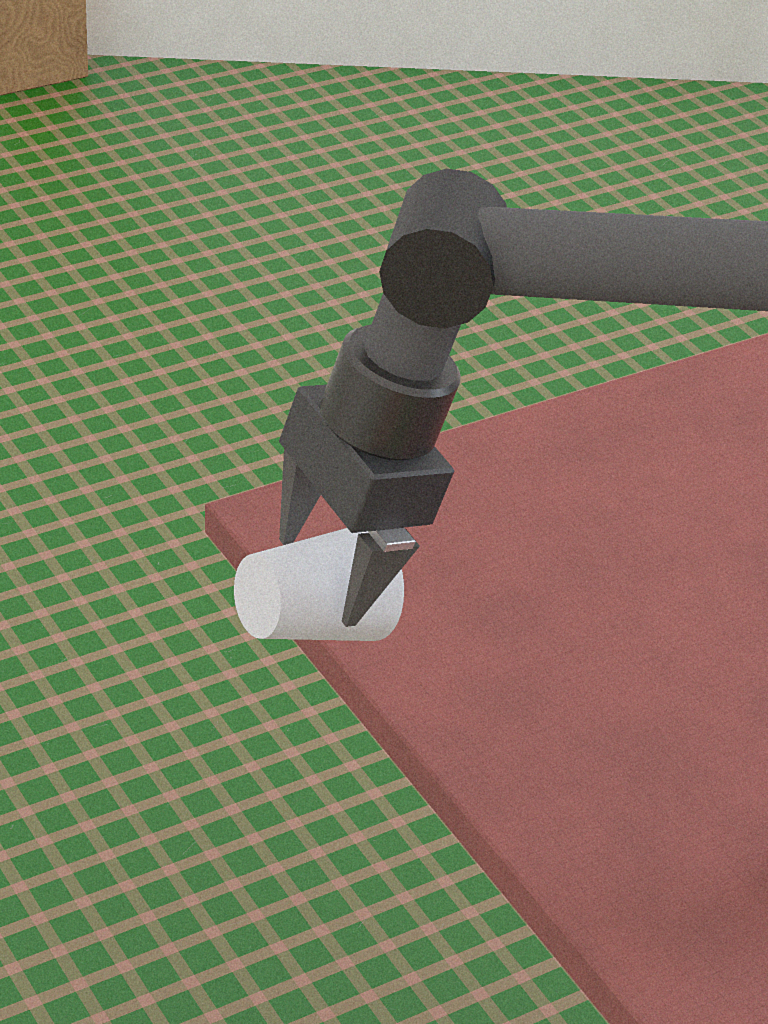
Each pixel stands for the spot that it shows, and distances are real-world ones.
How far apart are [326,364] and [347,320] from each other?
12.7 cm

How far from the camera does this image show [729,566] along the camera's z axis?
1.715 meters

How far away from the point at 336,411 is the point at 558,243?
15.9 centimetres

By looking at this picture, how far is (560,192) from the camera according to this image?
157.73 inches

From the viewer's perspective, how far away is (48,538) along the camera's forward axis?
3199 millimetres

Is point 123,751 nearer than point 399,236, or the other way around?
point 399,236

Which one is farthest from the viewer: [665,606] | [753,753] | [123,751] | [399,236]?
[123,751]

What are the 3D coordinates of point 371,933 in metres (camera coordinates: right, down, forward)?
(-0.014, 0.470, 2.662)

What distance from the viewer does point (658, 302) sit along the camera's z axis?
1.230 m

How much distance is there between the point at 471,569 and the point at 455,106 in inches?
104.22

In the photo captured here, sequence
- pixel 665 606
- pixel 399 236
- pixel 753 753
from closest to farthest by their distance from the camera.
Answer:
pixel 399 236 → pixel 753 753 → pixel 665 606

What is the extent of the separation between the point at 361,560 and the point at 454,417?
2155 mm

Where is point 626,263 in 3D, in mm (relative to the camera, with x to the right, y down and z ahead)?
(123, -127, 1215)

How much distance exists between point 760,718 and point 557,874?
0.207m

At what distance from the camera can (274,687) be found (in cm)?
298.2

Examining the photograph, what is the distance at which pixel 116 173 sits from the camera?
3.988 m

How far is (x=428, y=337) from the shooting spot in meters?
1.266

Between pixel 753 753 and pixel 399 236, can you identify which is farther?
pixel 753 753

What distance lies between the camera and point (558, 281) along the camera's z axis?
1.229 metres

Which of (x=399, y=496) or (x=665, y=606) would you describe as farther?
(x=665, y=606)

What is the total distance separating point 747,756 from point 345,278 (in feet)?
7.491

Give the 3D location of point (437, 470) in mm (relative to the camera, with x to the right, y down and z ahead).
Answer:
(29, -23, 1308)

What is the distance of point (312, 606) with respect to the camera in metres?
1.356
